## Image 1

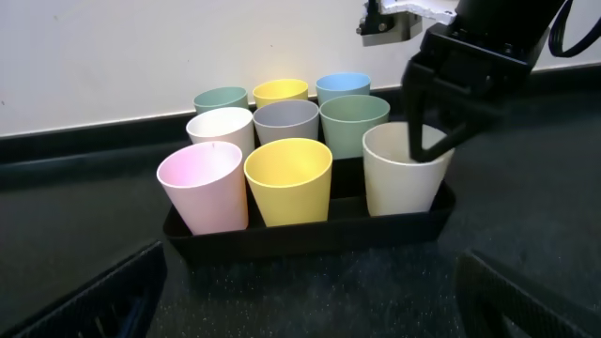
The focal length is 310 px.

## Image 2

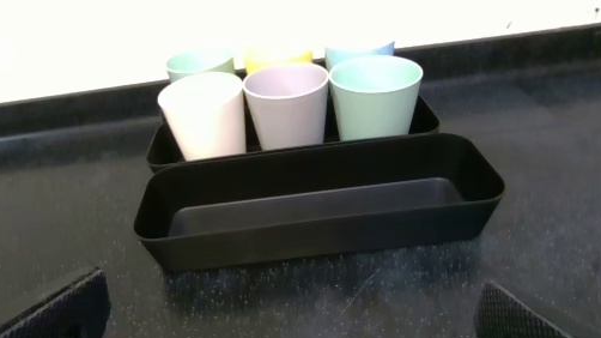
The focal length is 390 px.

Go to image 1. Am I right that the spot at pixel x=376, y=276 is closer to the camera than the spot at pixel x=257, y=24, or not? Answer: Yes.
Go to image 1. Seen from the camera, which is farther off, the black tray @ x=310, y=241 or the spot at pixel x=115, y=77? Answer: spot at pixel x=115, y=77
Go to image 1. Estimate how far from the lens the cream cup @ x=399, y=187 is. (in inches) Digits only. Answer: 10.1
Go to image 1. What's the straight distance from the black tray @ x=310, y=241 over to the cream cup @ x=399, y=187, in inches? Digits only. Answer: 3.6
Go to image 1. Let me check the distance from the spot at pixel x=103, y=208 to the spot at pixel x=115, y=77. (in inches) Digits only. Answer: 8.3
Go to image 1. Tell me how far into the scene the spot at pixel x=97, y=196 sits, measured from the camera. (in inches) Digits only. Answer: 16.1
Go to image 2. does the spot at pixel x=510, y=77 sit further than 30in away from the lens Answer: No.
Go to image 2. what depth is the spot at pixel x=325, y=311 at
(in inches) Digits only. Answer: 10.1
